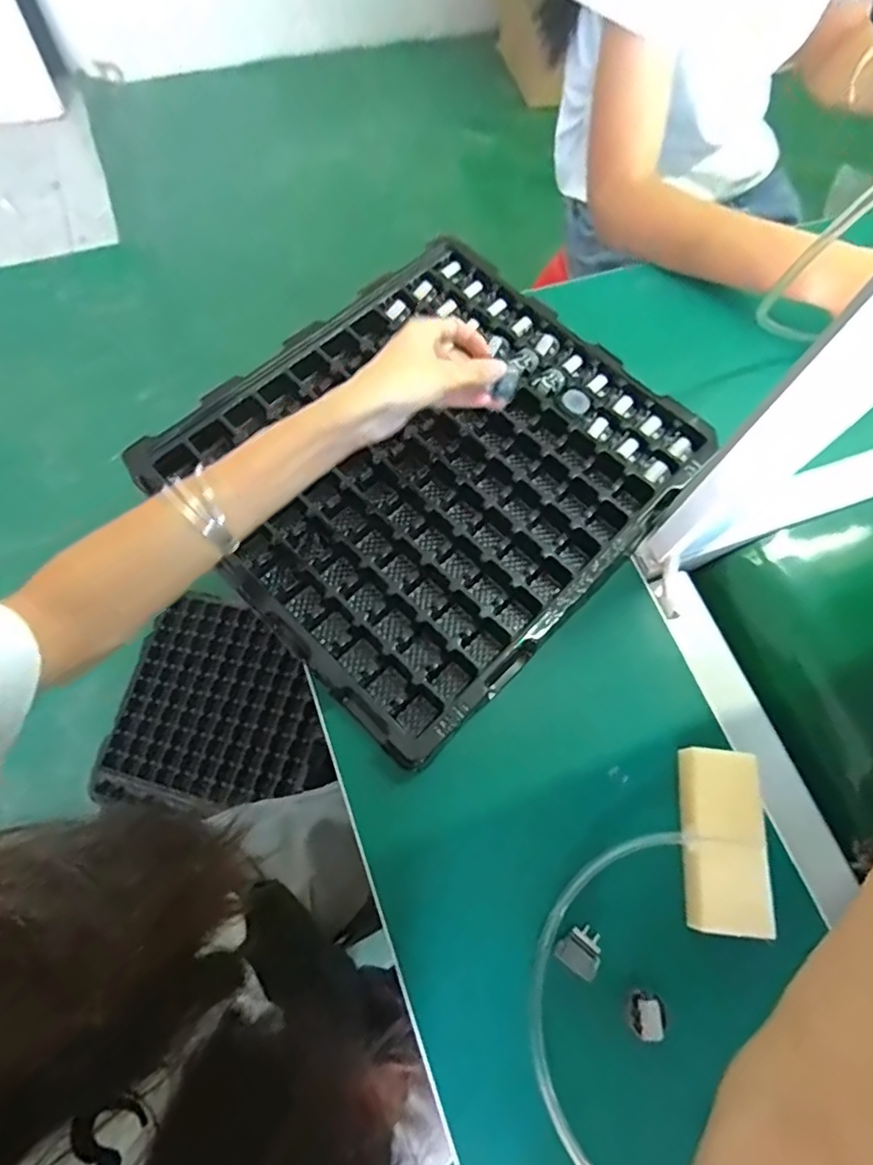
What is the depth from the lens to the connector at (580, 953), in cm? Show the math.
Edges: (586, 925), (586, 982)
Physical size across the view ~ 3.9 cm
Size in the image = 982 - 925 = 57 px
Focal length ~ 590 px
Depth = focal length * physical size / size in the image = 590 * 3.9 / 57 = 40.4 cm
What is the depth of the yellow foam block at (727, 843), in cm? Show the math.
Edges: (721, 749), (731, 936)
Physical size across the view ~ 13.5 cm
Size in the image = sqrt((731 - 721)**2 + (936 - 749)**2) = 187 px
Depth = focal length * physical size / size in the image = 590 * 13.5 / 187 = 42.6 cm
